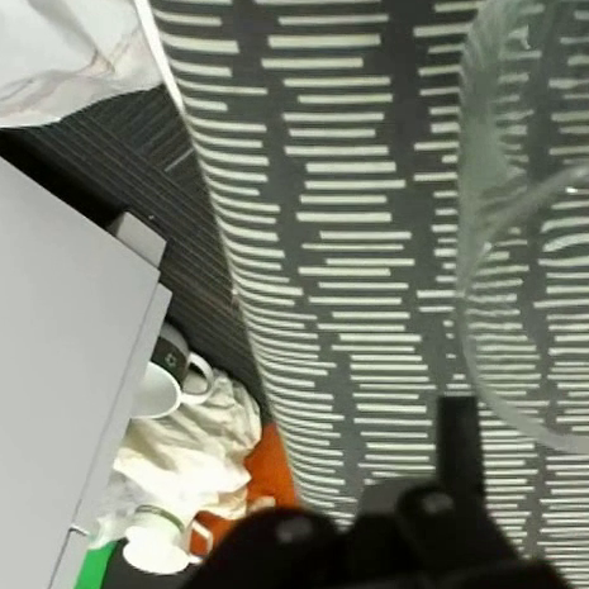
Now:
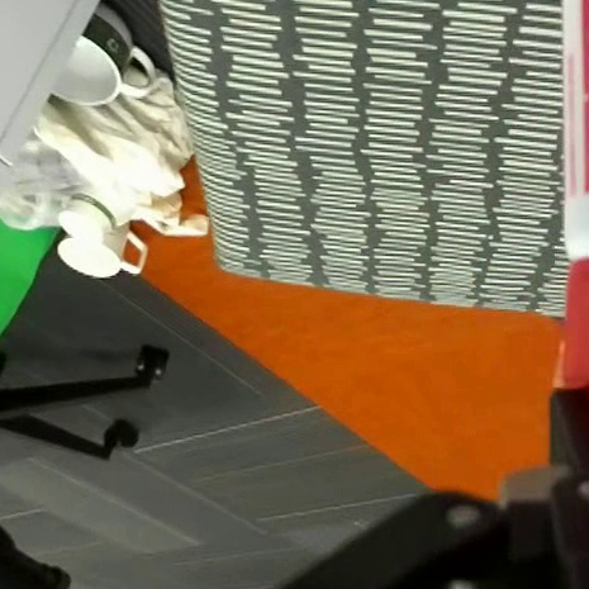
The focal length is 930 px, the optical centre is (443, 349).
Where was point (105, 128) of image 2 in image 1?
[169, 440]
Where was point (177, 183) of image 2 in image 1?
[244, 478]
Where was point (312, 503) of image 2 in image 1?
out of view
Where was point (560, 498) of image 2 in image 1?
on the gripper
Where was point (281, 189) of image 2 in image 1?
out of view
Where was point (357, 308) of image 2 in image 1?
hidden
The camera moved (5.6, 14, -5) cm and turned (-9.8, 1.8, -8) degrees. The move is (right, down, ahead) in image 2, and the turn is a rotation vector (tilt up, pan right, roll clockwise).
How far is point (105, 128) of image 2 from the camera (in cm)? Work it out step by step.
In image 1: (169, 440)
Lens distortion: small
Without the rotation = (169, 440) rotated by (9.8, -1.8, 8) degrees = (138, 240)
Disparity in y = 240 - 128 = 112 px
Pixels from centre = 240 - 349 = -109 px
Depth = (focal length × move down - pixels from centre × move ahead) / disparity = (930 × 14 - (-109) × (-5)) / 112 = (13020 - 545) / 112 = 12475 / 112 = 111.4 cm
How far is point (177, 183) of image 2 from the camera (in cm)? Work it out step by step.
In image 1: (244, 478)
Lens distortion: small
Without the rotation = (244, 478) rotated by (9.8, -1.8, 8) degrees = (210, 288)
Disparity in y = 288 - 183 = 105 px
Pixels from centre = 288 - 349 = -61 px
Depth = (focal length × move down - pixels from centre × move ahead) / disparity = (930 × 14 - (-61) × (-5)) / 105 = (13020 - 305) / 105 = 12715 / 105 = 121.1 cm
